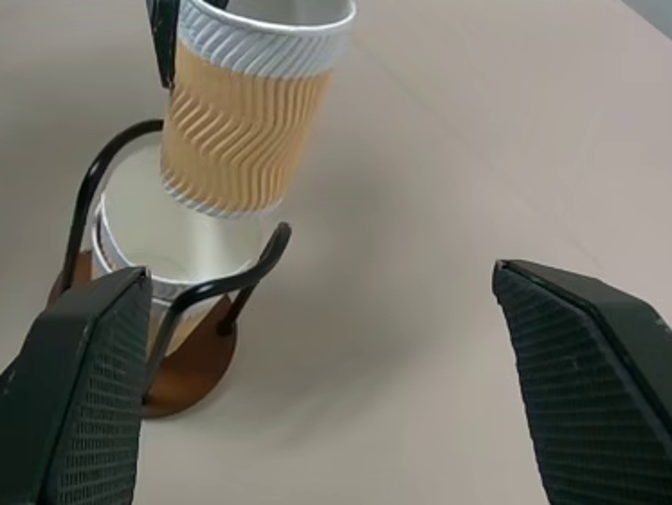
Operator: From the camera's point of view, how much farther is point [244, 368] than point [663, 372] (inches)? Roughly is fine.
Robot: 13in
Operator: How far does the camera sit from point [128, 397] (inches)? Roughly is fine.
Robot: 3in
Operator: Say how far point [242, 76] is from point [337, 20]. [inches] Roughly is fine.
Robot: 2in
